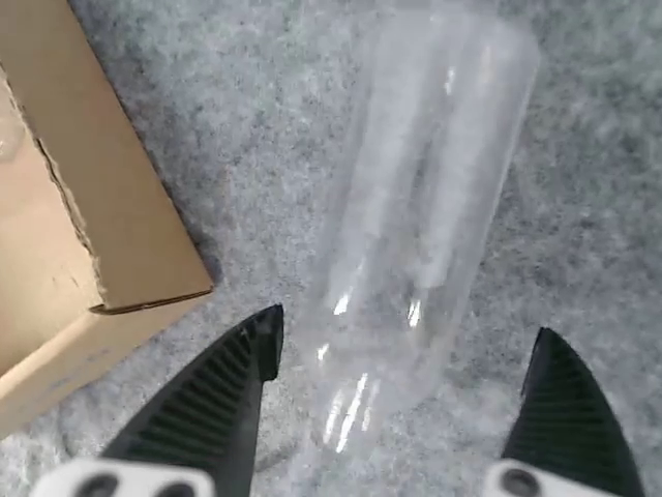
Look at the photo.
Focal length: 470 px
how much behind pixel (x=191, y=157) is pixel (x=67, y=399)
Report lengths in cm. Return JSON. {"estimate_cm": 2.9}
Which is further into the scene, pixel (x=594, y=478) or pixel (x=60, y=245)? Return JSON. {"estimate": "pixel (x=60, y=245)"}
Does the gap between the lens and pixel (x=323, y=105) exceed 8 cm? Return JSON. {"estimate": true}
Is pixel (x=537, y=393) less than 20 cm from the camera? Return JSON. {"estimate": true}
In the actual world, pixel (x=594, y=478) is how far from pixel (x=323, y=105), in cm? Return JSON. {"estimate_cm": 12.8}
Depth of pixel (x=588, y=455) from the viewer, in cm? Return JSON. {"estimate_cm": 8.0}
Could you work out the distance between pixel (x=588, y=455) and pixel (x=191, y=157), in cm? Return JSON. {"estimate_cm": 15.9}
